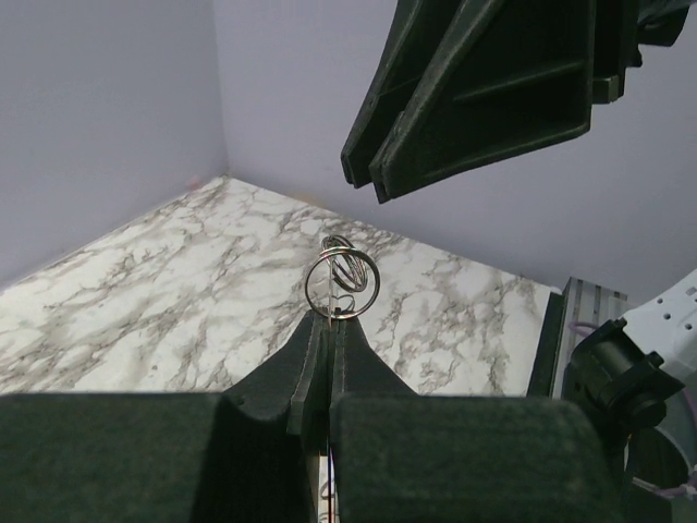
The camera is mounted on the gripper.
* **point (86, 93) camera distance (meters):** 0.629
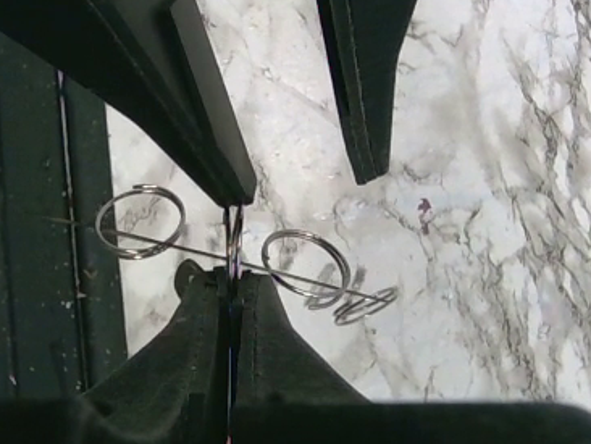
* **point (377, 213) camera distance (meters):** 0.433
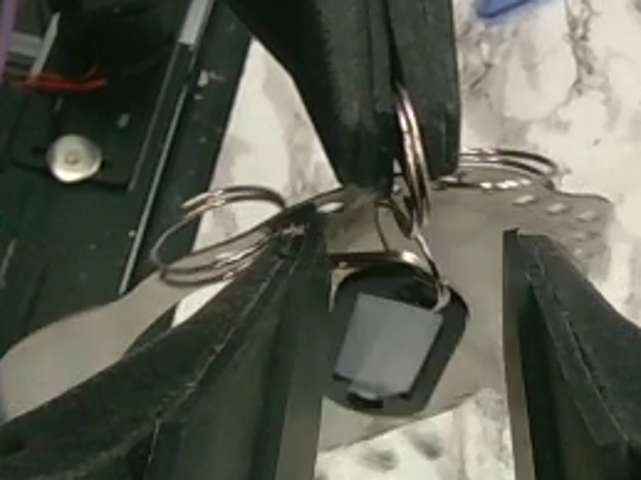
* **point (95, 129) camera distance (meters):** 0.591
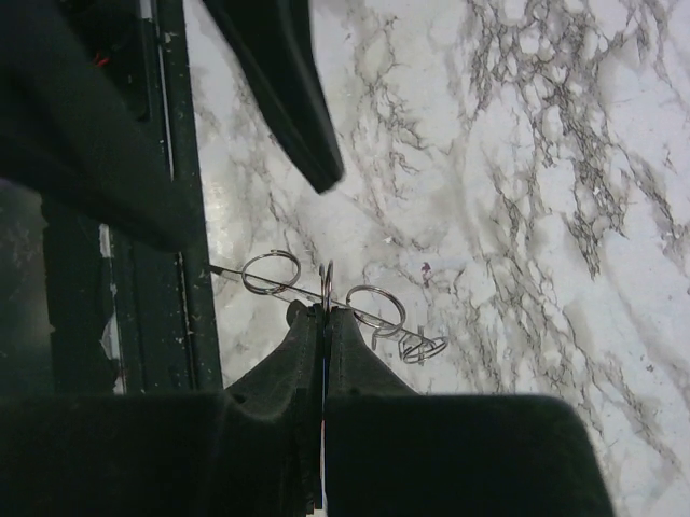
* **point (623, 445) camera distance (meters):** 0.406
